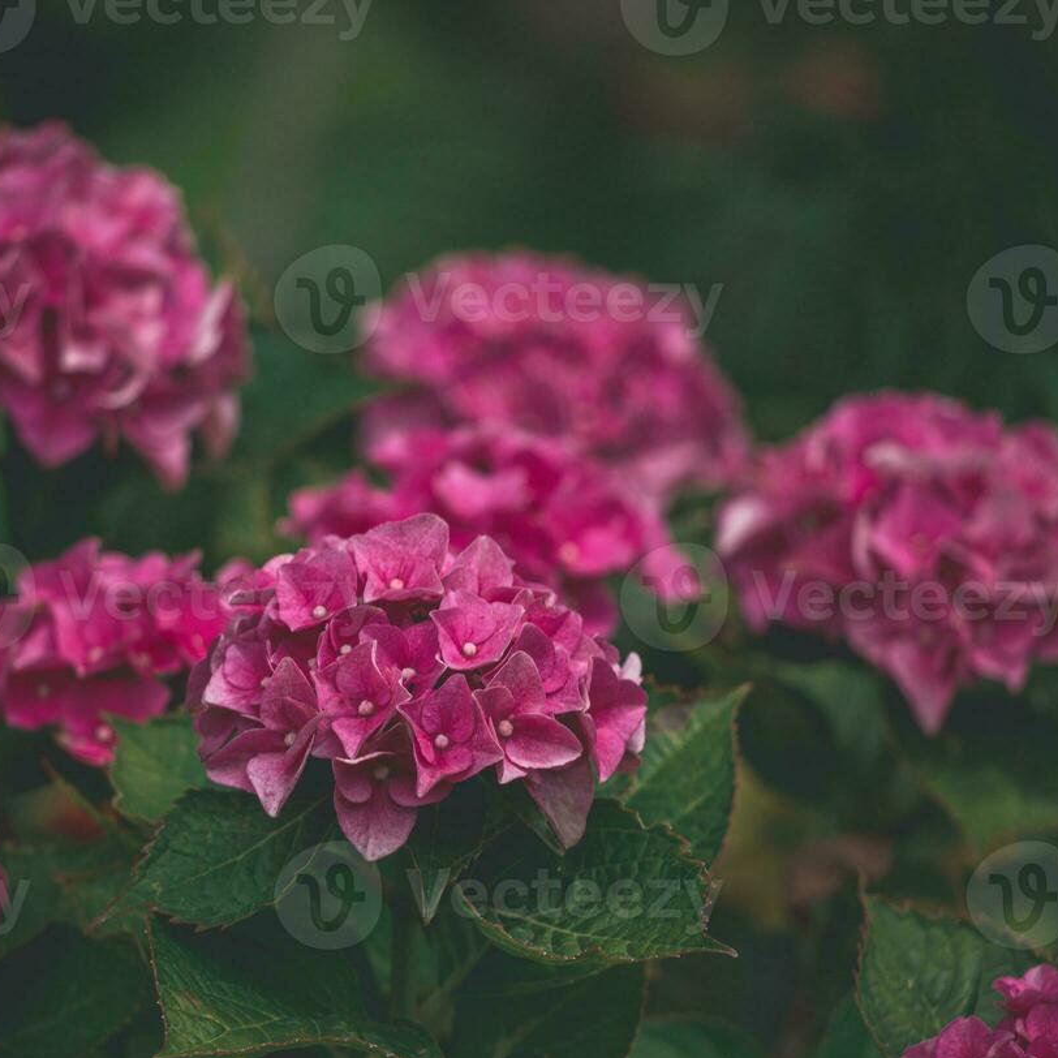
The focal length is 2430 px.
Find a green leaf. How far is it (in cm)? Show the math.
Position in the image: (271, 1000)
Opposite edges: (153, 970), (435, 1045)
Size in pixels = √((435 - 153)² + (1045 - 970)²) = 292 px
Actual size ≈ 9.5 cm
Distance = focal length × actual size / size in pixels = 2430 × 9.5 / 292 = 79.1 cm
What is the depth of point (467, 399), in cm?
112.7
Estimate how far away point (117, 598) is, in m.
0.91
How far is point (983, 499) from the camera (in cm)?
97.4
